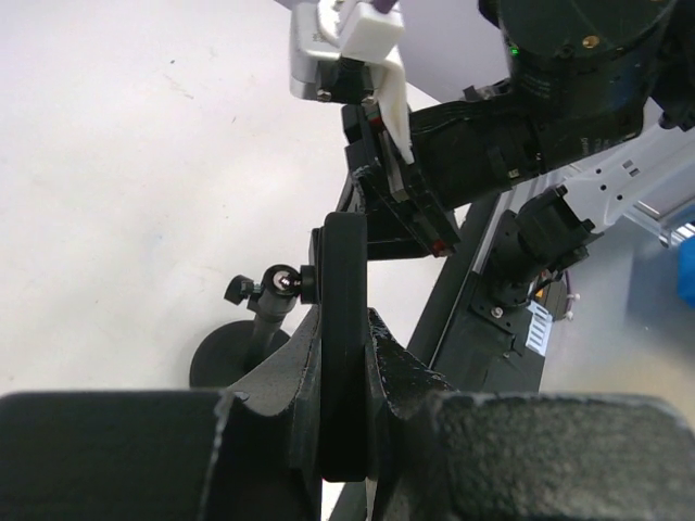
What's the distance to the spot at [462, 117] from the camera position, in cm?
~22.7 cm

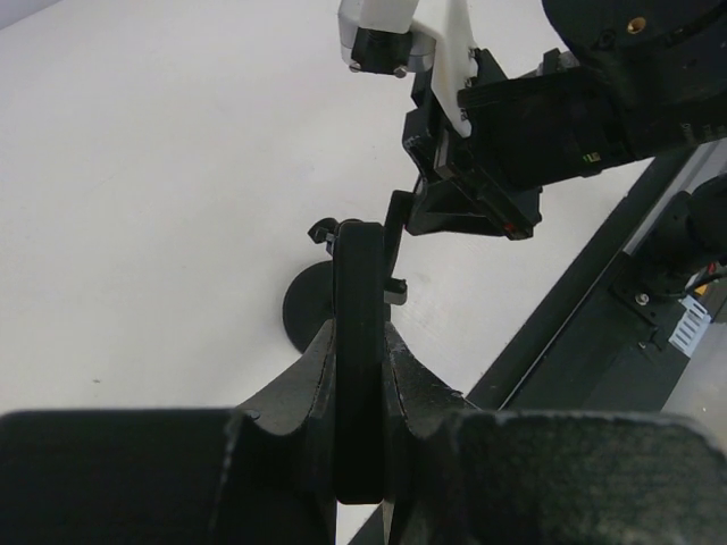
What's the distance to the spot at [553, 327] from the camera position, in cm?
~50.4 cm

